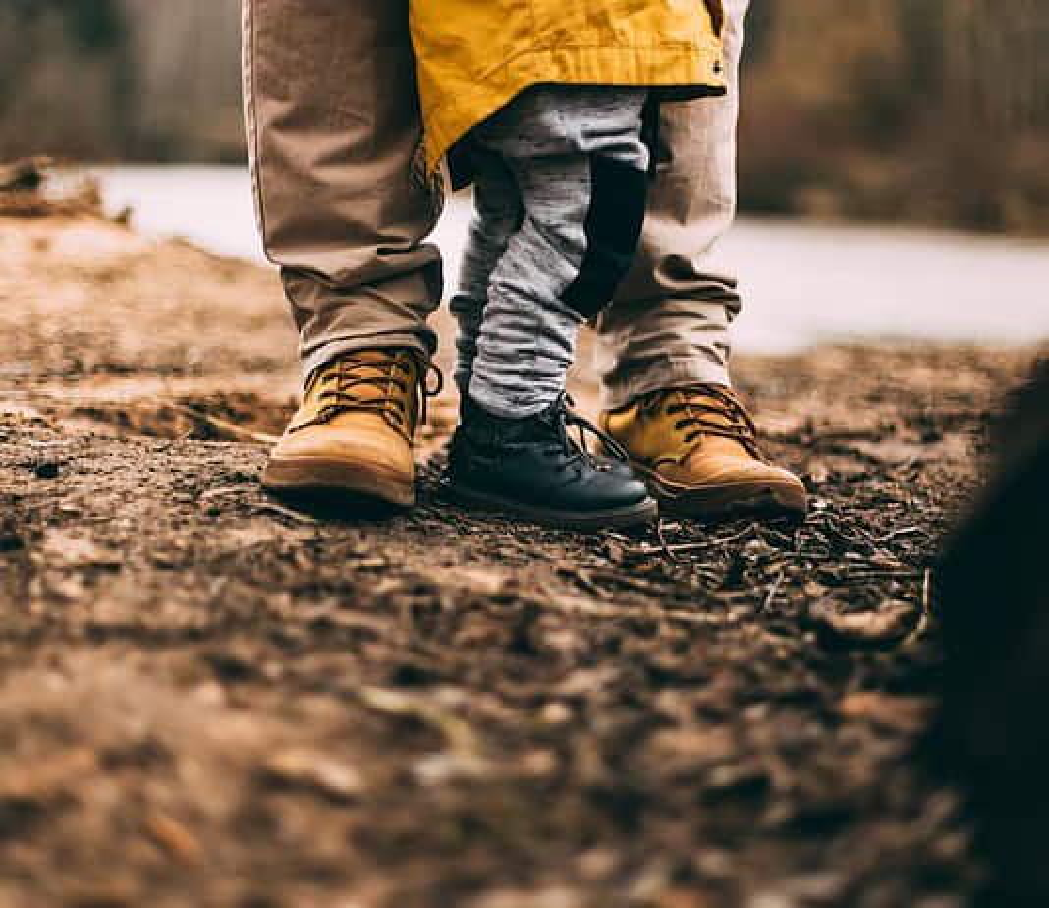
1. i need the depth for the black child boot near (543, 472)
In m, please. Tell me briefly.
I'd say 1.273 m.
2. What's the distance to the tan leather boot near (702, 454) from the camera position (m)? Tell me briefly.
Somewhere near 1.370 m.
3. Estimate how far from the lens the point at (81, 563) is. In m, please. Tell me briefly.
Maybe 1.105 m.
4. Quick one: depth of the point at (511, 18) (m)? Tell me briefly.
The depth is 1.167 m.
